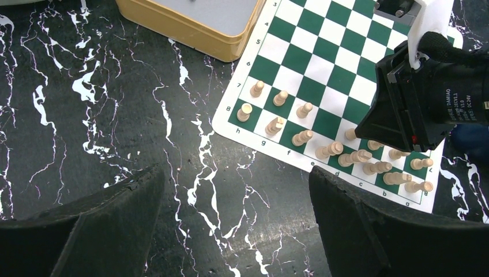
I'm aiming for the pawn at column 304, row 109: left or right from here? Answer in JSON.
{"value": "right"}

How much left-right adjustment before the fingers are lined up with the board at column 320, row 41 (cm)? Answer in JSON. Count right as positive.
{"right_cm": 12}

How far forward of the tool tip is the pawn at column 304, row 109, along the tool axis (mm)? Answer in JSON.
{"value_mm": 161}

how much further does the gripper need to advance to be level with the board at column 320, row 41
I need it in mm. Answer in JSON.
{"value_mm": 276}

